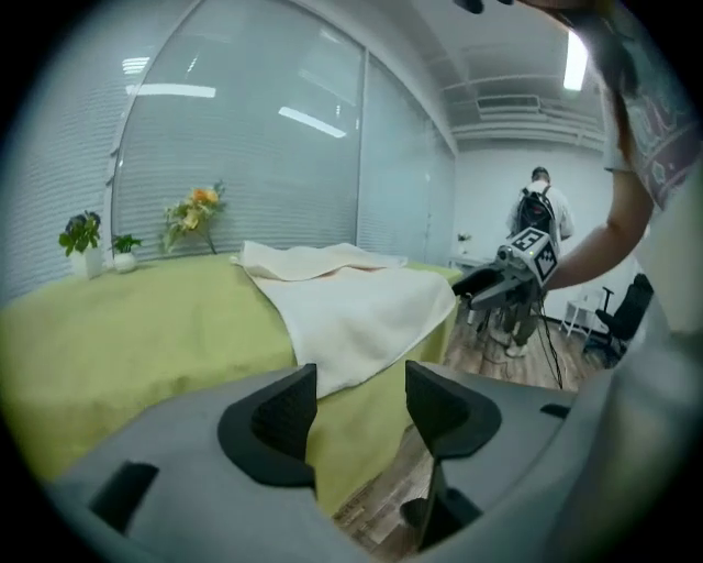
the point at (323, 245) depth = 32.5 inches.
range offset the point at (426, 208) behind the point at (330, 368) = 57.1 inches.
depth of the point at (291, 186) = 25.0 inches.
